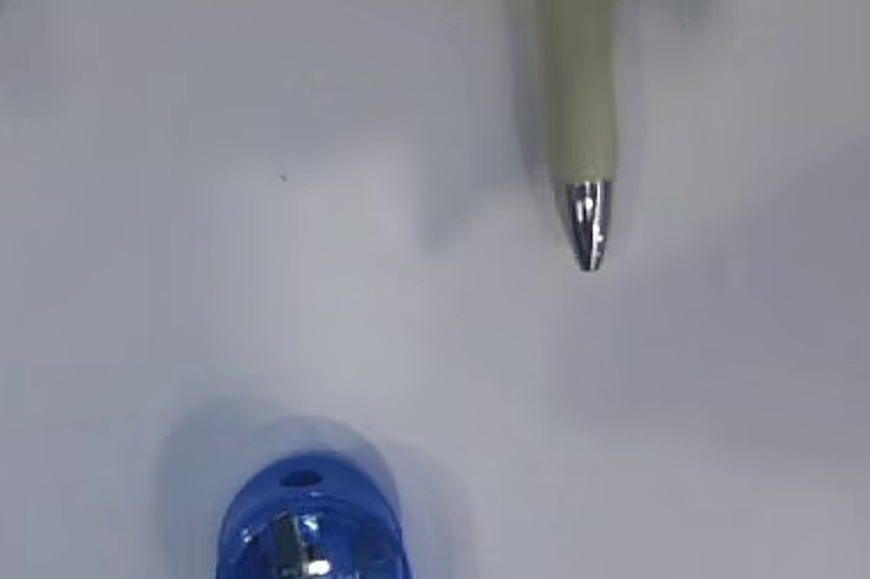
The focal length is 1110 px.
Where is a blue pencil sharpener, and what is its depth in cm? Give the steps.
Location: (312, 575)
Edge pixels: (216, 578), (406, 555)
Span in pixels = sqrt((406 - 216)^2 + (578 - 555)^2) = 191 px
Physical span: about 3.4 cm
Depth = focal length * physical span / span in pixels = 1110 * 3.4 / 191 = 19.8 cm
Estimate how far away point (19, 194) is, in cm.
19.3
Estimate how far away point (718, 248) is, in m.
0.200
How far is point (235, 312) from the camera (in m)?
0.201
